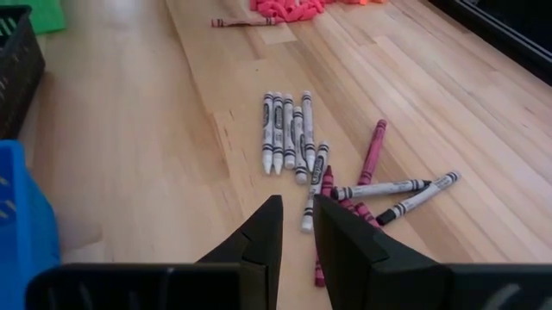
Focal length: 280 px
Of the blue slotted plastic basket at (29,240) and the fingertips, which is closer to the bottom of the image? the blue slotted plastic basket at (29,240)
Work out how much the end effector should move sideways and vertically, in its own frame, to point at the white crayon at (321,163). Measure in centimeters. right: 2.7 cm / down: 2.8 cm
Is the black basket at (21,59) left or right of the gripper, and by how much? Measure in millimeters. left: 217 mm
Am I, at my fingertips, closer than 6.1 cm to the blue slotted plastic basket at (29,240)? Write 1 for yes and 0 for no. 0
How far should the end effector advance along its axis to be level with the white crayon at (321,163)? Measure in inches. 4.4 in
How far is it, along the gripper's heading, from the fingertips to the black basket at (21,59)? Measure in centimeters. 14.4 cm
